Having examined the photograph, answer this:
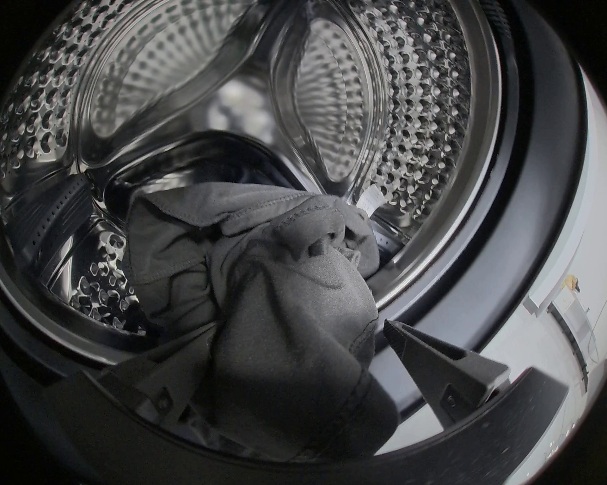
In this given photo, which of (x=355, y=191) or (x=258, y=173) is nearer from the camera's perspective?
(x=258, y=173)

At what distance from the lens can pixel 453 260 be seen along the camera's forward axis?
0.10m

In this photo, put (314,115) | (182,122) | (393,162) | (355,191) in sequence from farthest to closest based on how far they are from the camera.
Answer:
(355,191) > (393,162) > (314,115) > (182,122)

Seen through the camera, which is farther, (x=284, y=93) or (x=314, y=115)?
(x=314, y=115)

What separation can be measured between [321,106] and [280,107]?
7.1 centimetres

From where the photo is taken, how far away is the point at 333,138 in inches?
9.84

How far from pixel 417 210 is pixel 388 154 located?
0.12m

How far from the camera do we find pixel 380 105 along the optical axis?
0.23m

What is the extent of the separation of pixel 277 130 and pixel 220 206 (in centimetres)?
15.5

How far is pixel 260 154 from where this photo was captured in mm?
203

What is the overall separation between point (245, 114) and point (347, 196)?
0.769 ft

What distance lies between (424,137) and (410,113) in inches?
1.95

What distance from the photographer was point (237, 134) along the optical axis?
0.564 ft

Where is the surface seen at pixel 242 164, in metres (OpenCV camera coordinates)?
(-0.086, -0.110, 0.212)

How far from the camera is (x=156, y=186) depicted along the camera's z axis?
177mm

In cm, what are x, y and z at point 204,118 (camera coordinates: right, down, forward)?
(-11.8, -14.7, 14.7)

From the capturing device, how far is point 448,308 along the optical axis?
0.09 meters

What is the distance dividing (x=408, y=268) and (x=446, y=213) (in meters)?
0.06

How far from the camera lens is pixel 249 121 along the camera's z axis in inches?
6.65

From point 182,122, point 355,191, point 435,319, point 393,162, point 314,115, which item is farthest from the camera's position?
point 355,191

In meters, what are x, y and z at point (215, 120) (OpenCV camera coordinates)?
(-0.104, -0.145, 0.154)

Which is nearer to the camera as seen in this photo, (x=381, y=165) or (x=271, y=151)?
(x=271, y=151)

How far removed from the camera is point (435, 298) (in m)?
0.10
